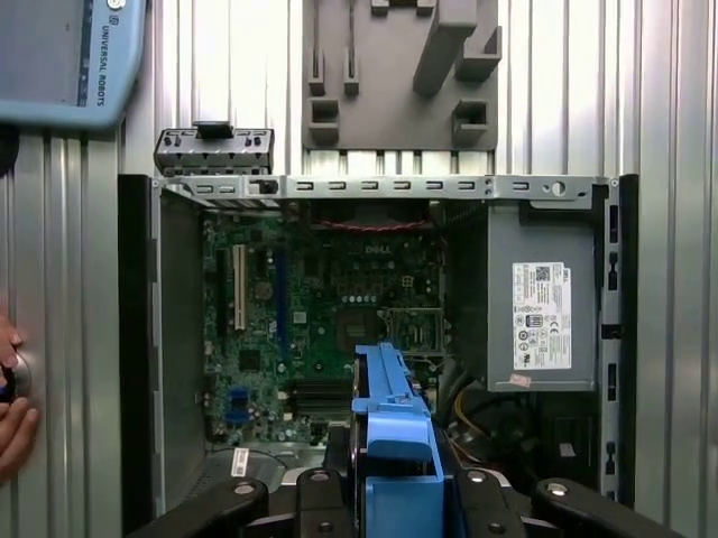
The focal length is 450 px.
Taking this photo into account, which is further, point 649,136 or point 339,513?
point 649,136

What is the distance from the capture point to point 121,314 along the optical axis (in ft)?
0.986

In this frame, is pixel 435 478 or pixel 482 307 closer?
pixel 435 478

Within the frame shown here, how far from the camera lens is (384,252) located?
45.6 cm

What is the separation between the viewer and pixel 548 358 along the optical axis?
1.048 feet

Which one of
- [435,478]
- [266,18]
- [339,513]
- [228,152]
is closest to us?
[339,513]

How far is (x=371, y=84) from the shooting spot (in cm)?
46.6

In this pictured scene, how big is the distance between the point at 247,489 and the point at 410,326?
362 millimetres

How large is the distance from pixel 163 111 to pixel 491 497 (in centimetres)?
49.7

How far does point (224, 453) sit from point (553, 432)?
0.323 metres

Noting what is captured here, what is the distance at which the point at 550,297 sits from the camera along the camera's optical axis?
12.55 inches

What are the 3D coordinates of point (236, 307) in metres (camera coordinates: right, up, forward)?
(-0.122, -0.033, 0.441)

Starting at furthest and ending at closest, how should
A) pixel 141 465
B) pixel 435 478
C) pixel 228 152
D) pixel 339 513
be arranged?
pixel 228 152
pixel 141 465
pixel 435 478
pixel 339 513

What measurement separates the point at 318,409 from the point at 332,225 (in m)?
0.226

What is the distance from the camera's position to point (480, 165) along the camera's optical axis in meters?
0.476

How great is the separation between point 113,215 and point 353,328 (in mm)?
284

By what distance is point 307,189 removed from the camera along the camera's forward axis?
301 mm

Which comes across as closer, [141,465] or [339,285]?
[141,465]

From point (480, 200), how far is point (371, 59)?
243 millimetres

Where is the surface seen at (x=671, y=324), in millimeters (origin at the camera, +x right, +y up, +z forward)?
(342, -54, 481)

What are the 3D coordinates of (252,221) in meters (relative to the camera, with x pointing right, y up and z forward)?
(-0.109, 0.055, 0.454)

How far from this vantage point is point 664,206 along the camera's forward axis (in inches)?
18.86

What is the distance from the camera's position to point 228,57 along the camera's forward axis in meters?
0.473
